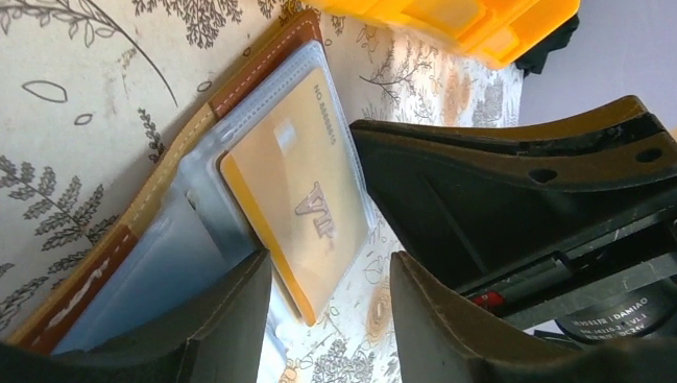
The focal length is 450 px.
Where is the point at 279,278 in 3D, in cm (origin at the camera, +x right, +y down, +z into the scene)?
(-2.0, 3.0, 15.3)

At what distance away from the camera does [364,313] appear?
25.5 centimetres

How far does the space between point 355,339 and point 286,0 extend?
0.177 meters

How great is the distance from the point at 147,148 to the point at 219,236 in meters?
0.032

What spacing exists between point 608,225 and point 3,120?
0.174m

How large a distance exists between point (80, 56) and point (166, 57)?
2.3cm

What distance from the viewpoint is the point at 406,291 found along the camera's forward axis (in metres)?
0.113

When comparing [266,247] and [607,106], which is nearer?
[266,247]

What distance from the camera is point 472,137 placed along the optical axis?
187 mm

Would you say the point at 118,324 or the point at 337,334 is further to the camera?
the point at 337,334

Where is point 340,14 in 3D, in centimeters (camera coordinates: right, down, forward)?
(0.1, -5.3, 13.5)

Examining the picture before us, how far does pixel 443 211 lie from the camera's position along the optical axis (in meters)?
0.180

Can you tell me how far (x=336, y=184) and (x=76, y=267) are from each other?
0.096 meters

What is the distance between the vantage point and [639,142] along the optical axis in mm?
156

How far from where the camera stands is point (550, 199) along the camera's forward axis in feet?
0.534

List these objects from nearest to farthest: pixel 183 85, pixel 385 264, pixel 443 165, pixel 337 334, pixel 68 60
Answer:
pixel 68 60 < pixel 183 85 < pixel 443 165 < pixel 337 334 < pixel 385 264

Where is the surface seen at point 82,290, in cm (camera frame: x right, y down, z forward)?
(-5.7, 2.2, 9.9)

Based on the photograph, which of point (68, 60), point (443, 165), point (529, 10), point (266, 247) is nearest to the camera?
point (68, 60)

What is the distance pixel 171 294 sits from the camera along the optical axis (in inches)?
4.59

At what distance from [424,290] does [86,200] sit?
3.16 inches

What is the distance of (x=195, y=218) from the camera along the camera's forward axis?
0.121 metres

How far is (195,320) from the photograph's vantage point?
8.5 cm
